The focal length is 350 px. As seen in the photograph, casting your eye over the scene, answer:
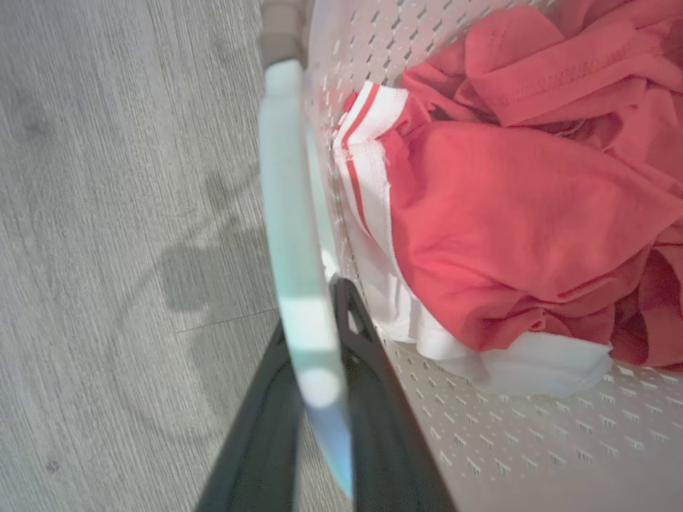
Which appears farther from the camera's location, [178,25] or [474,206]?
[178,25]

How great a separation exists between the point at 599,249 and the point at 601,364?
0.229 ft

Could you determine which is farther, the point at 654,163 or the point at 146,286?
the point at 146,286

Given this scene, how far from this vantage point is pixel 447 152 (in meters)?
0.168

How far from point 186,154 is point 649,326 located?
0.294m

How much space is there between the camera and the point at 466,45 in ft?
0.541

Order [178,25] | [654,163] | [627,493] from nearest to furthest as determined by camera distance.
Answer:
1. [627,493]
2. [654,163]
3. [178,25]

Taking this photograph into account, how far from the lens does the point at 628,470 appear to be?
14.9cm

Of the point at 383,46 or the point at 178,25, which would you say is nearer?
the point at 383,46

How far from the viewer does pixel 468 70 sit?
6.40 inches

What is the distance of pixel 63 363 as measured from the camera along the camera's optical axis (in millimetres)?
247

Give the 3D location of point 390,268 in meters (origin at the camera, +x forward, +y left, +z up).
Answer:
(0.174, -0.024, -0.006)

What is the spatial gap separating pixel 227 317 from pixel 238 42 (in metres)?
0.187

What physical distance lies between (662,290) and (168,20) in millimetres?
341

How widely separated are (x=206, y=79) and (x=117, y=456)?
0.281 meters

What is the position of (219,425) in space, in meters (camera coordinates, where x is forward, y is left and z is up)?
(0.258, 0.090, -0.125)

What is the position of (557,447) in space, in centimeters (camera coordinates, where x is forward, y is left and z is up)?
(16.5, -10.1, -9.0)

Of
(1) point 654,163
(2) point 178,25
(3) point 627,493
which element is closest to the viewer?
(3) point 627,493

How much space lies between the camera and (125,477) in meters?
0.260

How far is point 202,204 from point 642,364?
27.8 cm

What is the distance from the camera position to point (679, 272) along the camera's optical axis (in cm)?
18.0

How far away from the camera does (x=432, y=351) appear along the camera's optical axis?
0.620 ft

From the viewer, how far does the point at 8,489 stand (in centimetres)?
25.8
